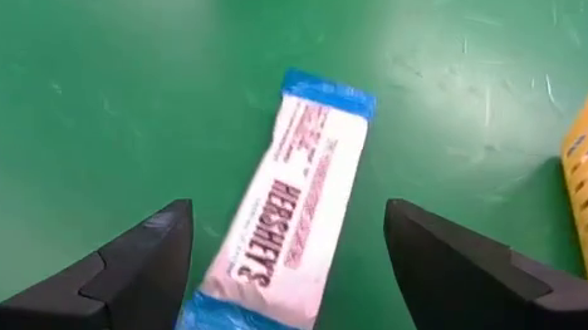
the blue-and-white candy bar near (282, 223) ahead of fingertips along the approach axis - 1 centimeter
